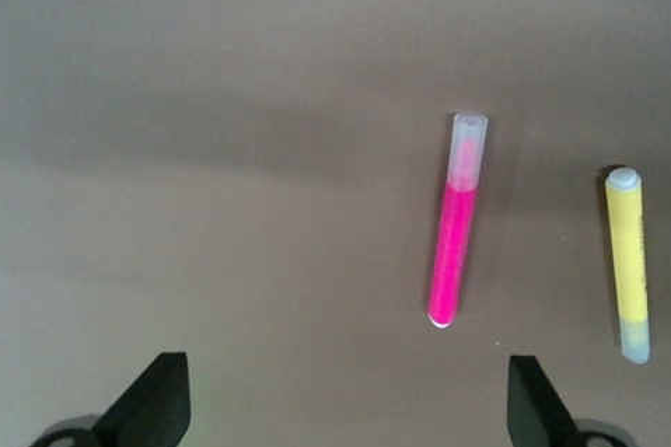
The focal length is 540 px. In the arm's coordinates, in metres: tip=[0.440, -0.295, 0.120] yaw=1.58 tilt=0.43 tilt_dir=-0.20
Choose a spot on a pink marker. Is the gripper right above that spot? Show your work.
Pink marker: at (469, 126)
Going straight down, the gripper lands at: (384, 181)
Offset right in the image ≈ 0.040 m
Offset up in the image ≈ 0.036 m
Image right, in the arm's axes = (cos(yaw), sin(yaw)) = (cos(1.58), sin(1.58)) = (-0.009, 1.000)
Image up, in the arm's axes = (-sin(yaw), cos(yaw)) = (-1.000, -0.009)
Move = offset right × image right + offset up × image up = 0.040 × (-0.009, 1.000) + 0.036 × (-1.000, -0.009) = (-0.036, 0.040) m
Target = tip + move = (0.440, -0.295) + (-0.036, 0.040) = (0.404, -0.255) m
Distance to move = √((-0.036)² + 0.040²) = 0.054 m
Lined up (within 0.02 m)? 0.054 ≥ 0.02, so no
